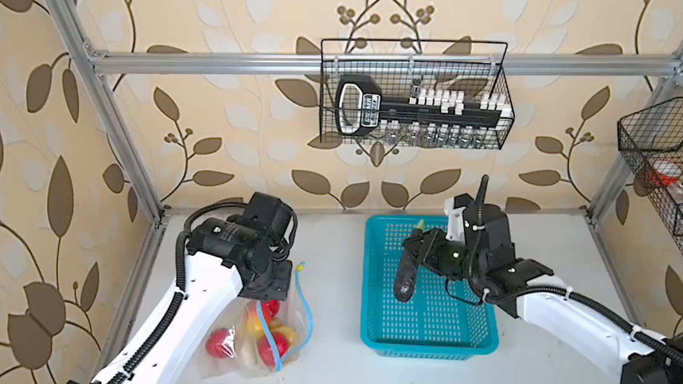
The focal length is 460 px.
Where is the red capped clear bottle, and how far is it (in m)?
(664, 174), 0.821 m
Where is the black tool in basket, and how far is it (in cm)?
(359, 99), 83.5 cm
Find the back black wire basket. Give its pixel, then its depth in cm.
(408, 92), 81.2 cm
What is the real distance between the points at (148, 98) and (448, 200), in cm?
69.1
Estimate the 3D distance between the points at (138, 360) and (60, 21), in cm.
75.1
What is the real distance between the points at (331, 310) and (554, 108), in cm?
66.8
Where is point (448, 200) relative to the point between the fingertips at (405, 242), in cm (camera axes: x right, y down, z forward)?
7.0, -7.3, -5.2
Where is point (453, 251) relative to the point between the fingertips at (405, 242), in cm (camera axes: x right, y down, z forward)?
6.3, 2.0, -11.9
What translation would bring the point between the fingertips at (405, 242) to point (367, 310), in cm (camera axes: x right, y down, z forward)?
-7.0, 13.3, 3.2
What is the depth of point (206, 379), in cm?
92.6
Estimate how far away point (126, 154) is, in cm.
111.3
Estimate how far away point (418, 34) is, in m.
0.903
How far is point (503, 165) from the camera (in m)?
1.152
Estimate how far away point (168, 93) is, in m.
1.006
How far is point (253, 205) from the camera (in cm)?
62.1
